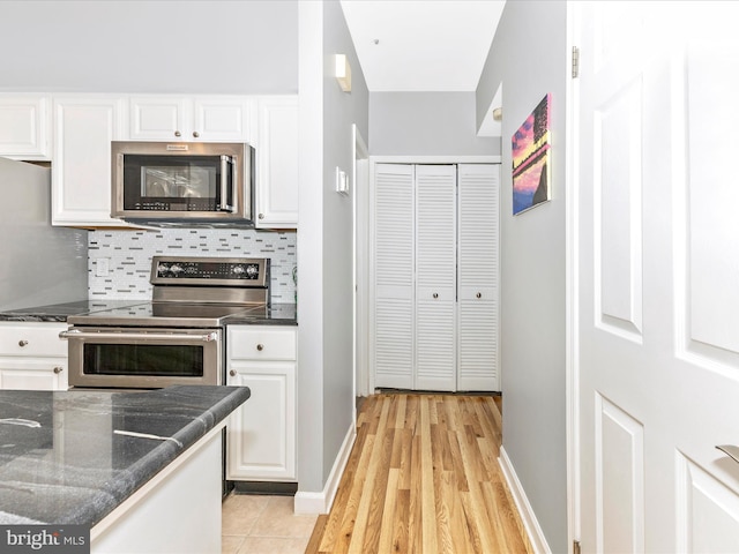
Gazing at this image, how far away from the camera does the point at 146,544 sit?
0.70 m

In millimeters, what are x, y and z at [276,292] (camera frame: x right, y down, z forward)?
(-618, 104, 2984)

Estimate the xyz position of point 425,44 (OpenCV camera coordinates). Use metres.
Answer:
(0.38, -1.59, 3.07)

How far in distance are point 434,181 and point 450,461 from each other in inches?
92.0

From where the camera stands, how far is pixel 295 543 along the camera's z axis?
192 centimetres

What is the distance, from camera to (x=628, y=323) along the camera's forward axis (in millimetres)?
1143

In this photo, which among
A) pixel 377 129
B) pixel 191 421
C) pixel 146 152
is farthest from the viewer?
pixel 377 129

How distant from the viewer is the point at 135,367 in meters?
2.20

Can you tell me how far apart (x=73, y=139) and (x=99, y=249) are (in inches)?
29.4

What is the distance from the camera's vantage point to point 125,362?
221 cm

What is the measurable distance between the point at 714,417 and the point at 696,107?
580 millimetres

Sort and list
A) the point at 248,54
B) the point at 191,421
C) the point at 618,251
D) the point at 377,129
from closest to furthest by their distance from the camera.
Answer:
the point at 191,421
the point at 618,251
the point at 248,54
the point at 377,129

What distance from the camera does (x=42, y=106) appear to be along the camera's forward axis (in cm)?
264

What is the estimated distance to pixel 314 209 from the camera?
214 centimetres

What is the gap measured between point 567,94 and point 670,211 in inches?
29.3

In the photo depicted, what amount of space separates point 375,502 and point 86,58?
10.9 ft

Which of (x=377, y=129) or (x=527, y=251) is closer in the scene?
(x=527, y=251)

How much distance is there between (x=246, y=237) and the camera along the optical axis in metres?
2.98

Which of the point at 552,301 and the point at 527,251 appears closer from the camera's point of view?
the point at 552,301

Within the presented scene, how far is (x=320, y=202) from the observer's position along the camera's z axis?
7.00 ft

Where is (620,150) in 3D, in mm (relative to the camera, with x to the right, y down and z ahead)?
(658, -331, 1177)

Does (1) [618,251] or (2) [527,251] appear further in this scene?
(2) [527,251]

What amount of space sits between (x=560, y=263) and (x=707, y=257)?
752mm
